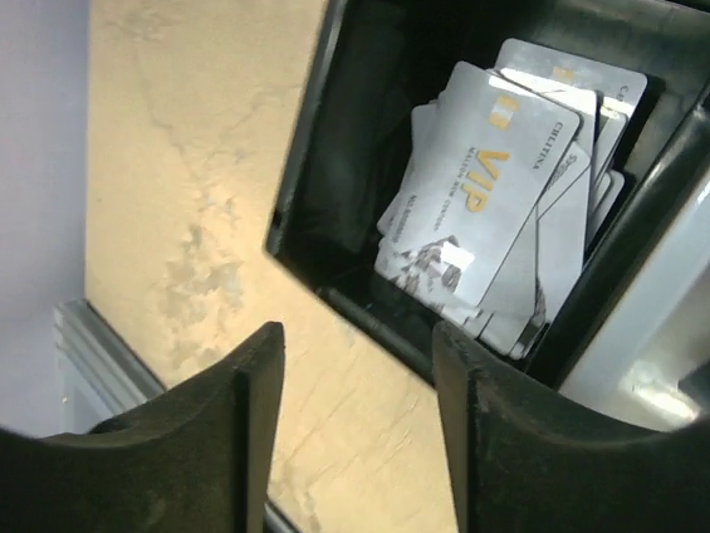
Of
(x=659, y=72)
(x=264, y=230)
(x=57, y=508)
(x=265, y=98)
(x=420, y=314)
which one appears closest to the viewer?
(x=57, y=508)

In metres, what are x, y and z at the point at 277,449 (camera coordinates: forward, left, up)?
(0.362, 0.058, -0.135)

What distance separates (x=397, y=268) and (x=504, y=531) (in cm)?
16.7

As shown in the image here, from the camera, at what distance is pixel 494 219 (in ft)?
0.649

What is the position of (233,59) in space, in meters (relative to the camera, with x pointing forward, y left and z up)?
(0.314, 0.077, 0.130)

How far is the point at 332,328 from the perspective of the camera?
300mm

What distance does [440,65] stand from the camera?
203 millimetres

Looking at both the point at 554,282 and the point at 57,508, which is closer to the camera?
the point at 57,508

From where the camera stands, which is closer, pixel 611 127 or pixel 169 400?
pixel 169 400

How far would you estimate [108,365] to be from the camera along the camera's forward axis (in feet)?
1.732

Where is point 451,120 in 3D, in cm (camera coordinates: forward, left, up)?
(20.2, -3.9, 6.0)

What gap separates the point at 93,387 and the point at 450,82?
538mm

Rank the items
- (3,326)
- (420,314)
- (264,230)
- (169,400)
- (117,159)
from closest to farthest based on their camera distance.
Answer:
(169,400) < (420,314) < (264,230) < (117,159) < (3,326)

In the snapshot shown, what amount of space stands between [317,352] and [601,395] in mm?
206

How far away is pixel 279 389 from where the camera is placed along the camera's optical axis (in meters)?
0.133

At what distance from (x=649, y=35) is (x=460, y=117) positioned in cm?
6.8

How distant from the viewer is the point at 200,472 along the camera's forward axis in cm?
7.0

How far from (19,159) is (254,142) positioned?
28.9cm

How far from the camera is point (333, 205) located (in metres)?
0.209

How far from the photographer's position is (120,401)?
52.4 centimetres

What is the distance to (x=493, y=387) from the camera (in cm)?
9.2

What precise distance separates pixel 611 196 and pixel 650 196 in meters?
0.068

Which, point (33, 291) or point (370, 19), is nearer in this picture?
point (370, 19)
